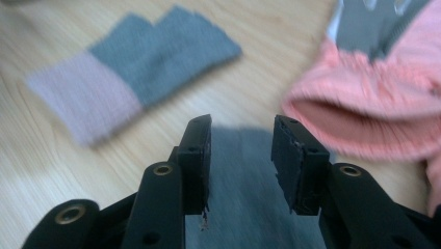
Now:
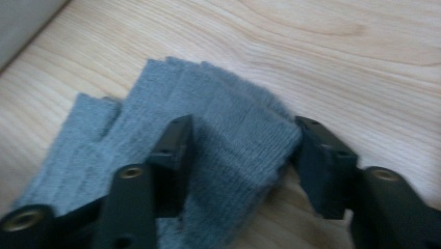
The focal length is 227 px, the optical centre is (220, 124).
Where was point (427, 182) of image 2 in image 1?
[283, 82]
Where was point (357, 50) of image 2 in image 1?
[273, 27]
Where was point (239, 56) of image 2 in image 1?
[213, 16]
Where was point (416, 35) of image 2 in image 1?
[301, 28]
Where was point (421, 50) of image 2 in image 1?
[301, 34]
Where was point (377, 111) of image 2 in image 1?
[272, 53]
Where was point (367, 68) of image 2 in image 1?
[275, 36]
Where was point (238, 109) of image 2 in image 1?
[205, 31]
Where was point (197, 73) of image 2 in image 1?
[188, 13]
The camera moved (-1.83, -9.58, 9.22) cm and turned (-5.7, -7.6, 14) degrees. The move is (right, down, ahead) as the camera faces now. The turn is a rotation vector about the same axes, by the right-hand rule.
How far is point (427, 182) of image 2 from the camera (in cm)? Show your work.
Match in image 1: (283, 82)
Lens distortion: small
Corrected for the turn = (283, 82) rotated by (5.7, 7.6, -14) degrees = (303, 37)
Shift in y = 37 − 182 = -145 px
Pixels from centre = 37 − 124 = -87 px
Depth = (focal length × move down − pixels from centre × move ahead) ÷ shift = (227 × (-9.58) − (-87) × 9.22) ÷ (-145) = (-2174.66 − (-802.14)) ÷ (-145) = -1372.52 ÷ (-145) = 9.5 cm
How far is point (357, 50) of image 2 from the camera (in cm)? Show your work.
Match in image 1: (273, 27)
Lens distortion: small
Corrected for the turn = (273, 27) rotated by (5.7, 7.6, -14) degrees = (279, -20)
Shift in x = 279 − 357 = -78 px
Pixels from centre = 279 − 220 = 59 px
Depth = (focal length × move right − pixels from centre × move ahead) ÷ shift = (227 × (-1.83) − 59 × 9.22) ÷ (-78) = (-415.41 − 543.98) ÷ (-78) = -959.39 ÷ (-78) = 12.3 cm
